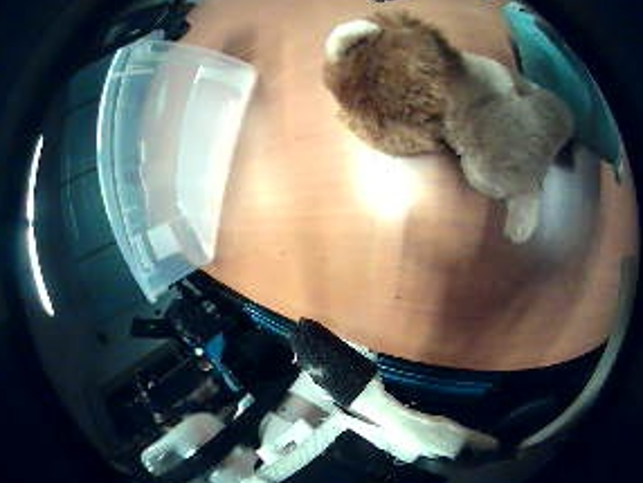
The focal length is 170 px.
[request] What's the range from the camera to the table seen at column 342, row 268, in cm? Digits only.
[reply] 18.4
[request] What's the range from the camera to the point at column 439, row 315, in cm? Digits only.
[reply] 14.2
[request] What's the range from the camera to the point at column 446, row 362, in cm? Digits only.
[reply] 15.1
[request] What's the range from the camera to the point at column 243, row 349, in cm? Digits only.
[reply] 50.9
